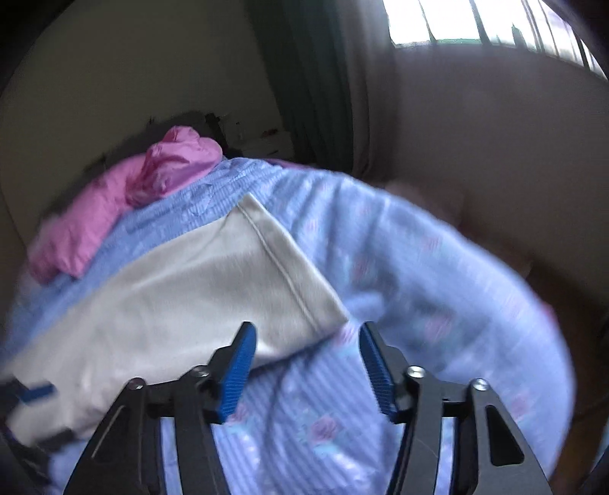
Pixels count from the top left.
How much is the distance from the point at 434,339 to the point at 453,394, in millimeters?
My estimate is 77 mm.
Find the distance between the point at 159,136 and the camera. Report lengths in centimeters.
Around 132.4 cm.
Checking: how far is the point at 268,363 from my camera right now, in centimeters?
Somewhere near 16.4 cm.
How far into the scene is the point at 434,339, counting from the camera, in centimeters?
13.2 cm from the camera.
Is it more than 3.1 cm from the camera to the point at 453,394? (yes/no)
Yes
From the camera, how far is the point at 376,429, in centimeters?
Maybe 11.0 cm.
